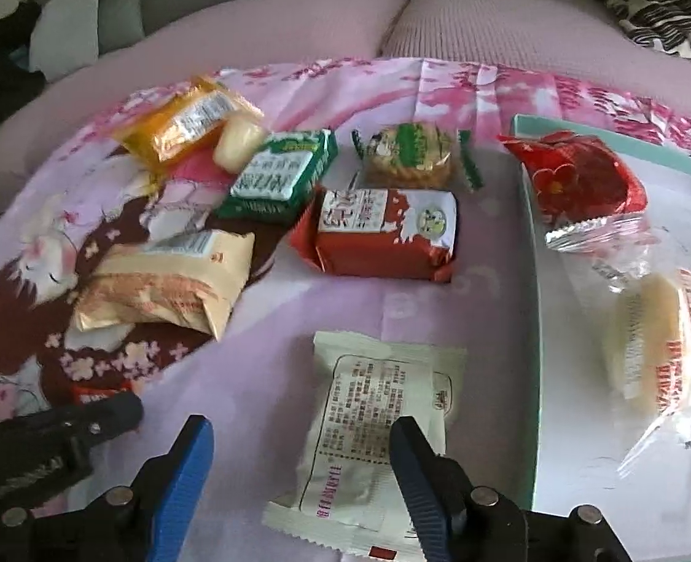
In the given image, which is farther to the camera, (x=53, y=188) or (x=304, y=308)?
(x=53, y=188)

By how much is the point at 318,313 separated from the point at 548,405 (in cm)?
11.1

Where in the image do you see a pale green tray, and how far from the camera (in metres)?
[599, 480], 0.109 metres

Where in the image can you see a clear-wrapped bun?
[660,339]

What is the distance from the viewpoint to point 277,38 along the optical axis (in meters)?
0.466

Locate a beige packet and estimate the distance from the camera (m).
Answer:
(163, 289), 0.160 m

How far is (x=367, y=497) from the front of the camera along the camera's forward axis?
111 millimetres

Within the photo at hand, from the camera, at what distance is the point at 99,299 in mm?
167

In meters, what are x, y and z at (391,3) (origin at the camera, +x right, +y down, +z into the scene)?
(0.113, -0.571, 0.620)

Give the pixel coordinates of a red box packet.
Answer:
(384,237)

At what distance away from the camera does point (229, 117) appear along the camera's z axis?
24.7 cm

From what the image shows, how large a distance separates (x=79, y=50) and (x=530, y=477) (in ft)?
4.533

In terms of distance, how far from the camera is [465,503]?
2.81 inches

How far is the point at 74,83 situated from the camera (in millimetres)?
736

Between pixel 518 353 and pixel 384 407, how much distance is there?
0.215 ft

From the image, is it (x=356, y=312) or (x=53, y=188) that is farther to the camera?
(x=53, y=188)

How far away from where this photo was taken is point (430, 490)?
77mm

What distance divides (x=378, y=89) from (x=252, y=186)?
15.7 centimetres

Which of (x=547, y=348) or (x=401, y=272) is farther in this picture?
(x=401, y=272)

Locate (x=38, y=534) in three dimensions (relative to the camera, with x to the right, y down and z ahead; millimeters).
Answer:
(-66, 54, 48)

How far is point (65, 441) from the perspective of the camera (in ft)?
0.260

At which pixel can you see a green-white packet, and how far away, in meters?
(279, 179), 0.204 meters

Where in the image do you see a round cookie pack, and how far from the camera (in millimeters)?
[408, 154], 205 millimeters
